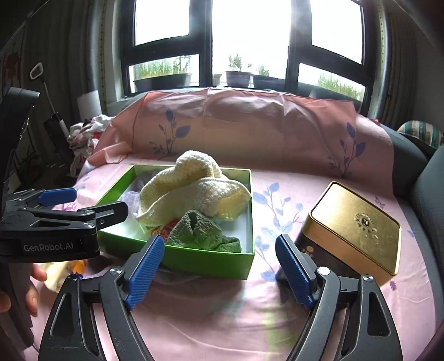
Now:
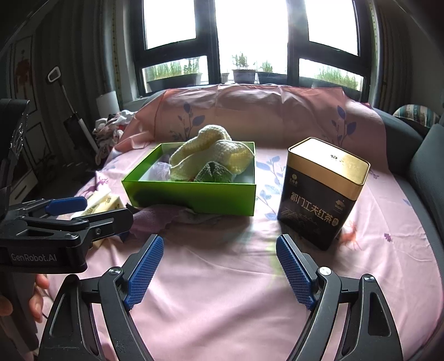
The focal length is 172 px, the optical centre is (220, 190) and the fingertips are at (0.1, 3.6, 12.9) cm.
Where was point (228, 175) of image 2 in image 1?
[216, 232]
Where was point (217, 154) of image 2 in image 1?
[201, 200]
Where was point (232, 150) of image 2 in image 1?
[222, 194]
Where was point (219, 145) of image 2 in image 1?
[203, 186]
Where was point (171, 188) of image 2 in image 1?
[138, 245]
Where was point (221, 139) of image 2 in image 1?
[206, 176]
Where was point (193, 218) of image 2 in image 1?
[170, 279]
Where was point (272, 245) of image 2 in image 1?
[269, 316]
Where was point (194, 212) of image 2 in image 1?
[171, 271]
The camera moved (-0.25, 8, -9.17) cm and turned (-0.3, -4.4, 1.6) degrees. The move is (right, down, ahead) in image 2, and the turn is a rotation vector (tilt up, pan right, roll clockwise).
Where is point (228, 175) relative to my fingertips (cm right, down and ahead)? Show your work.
In image 1: (216, 232)
Lens distortion: small
Corrected for the turn = (216, 232) rotated by (0.3, 4.4, -1.6) degrees = (230, 231)
Parallax in y = 231 - 175 = 56 px
Pixels from centre = 231 - 190 = 41 px
Depth = (focal length × move down - pixels from centre × move ahead) / parallax = (172 × 8 - 41 × (-9.17)) / 56 = (1376 - (-375.97)) / 56 = 1751.97 / 56 = 31.3 cm
Right of the camera ≈ 1.6 cm
Down from the camera ≈ -2.6 cm
Offset = (right, down, depth) - fingertips = (1.6, -2.6, 31.3) - (0.1, 3.6, 12.9) = (1.5, -6.2, 18.4) cm
Between the fingers? no
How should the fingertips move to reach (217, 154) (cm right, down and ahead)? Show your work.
In image 1: (201, 200)
Lens distortion: small
Corrected for the turn = (201, 200) rotated by (0.3, 4.4, -1.6) degrees = (215, 199)
Parallax in y = 199 - 154 = 45 px
Pixels from centre = 199 - 190 = 9 px
Depth = (focal length × move down - pixels from centre × move ahead) / parallax = (172 × 8 - 9 × (-9.17)) / 45 = (1376 - (-82.53)) / 45 = 1458.53 / 45 = 32.4 cm
Right of the camera ≈ -0.4 cm
Down from the camera ≈ -6.8 cm
Offset = (right, down, depth) - fingertips = (-0.4, -6.8, 32.4) - (0.1, 3.6, 12.9) = (-0.5, -10.4, 19.5) cm
Between the fingers? no
